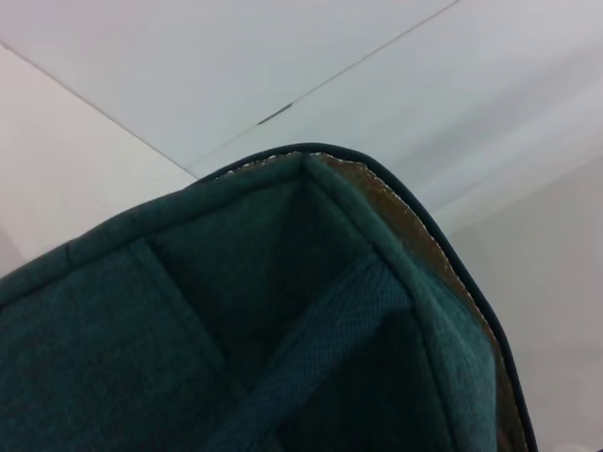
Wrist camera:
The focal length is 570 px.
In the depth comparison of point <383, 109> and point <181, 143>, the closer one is point <181, 143>.
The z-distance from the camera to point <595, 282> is 55.8 in.
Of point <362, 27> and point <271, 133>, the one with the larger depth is point <271, 133>.
